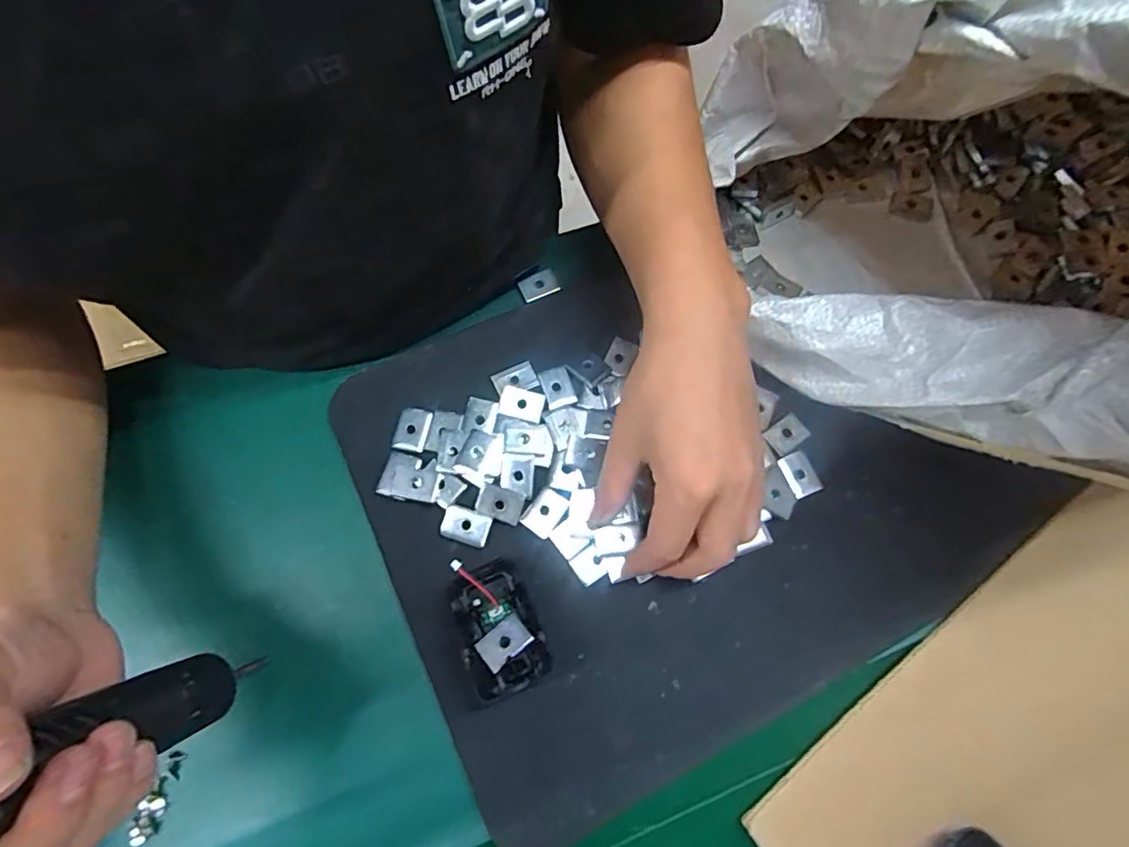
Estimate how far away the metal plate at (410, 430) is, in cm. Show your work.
Edges: (418, 408), (406, 451)
Physical span ≈ 2.9 cm
Apparent span = sqrt((418 - 406)^2 + (451 - 408)^2) = 45 px
Focal length ≈ 560 px
Depth = focal length * physical span / apparent span = 560 * 2.9 / 45 = 36.1 cm
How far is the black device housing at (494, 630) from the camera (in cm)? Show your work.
Edges: (453, 559), (499, 698)
Physical span ≈ 8.2 cm
Apparent span = sqrt((499 - 453)^2 + (698 - 559)^2) = 146 px
Depth = focal length * physical span / apparent span = 560 * 8.2 / 146 = 31.5 cm
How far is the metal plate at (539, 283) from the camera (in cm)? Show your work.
Edges: (519, 292), (556, 277)
Physical span ≈ 2.9 cm
Apparent span = sqrt((556 - 519)^2 + (292 - 277)^2) = 40 px
Depth = focal length * physical span / apparent span = 560 * 2.9 / 40 = 40.6 cm
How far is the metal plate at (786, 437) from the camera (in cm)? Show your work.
Edges: (770, 448), (802, 423)
Physical span ≈ 2.7 cm
Apparent span = sqrt((802 - 770)^2 + (448 - 423)^2) = 41 px
Depth = focal length * physical span / apparent span = 560 * 2.7 / 41 = 36.9 cm
